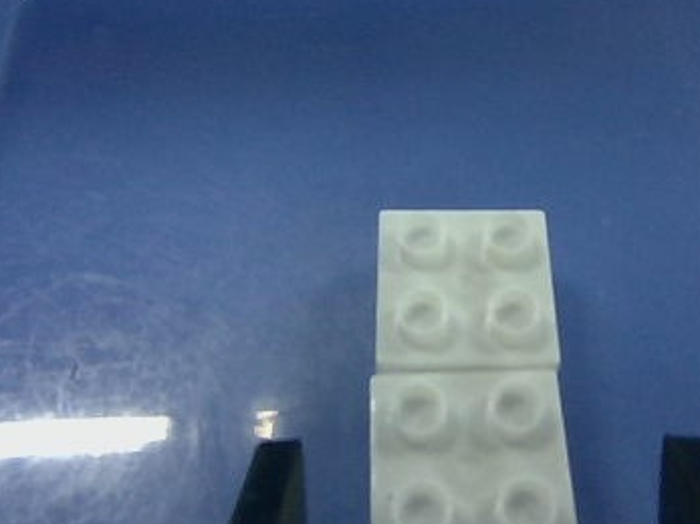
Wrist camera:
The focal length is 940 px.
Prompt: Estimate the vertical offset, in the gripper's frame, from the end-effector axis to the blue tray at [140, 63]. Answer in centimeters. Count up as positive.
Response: 7.0

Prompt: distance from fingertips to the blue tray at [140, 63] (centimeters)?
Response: 13.2

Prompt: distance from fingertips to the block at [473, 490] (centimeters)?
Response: 1.1

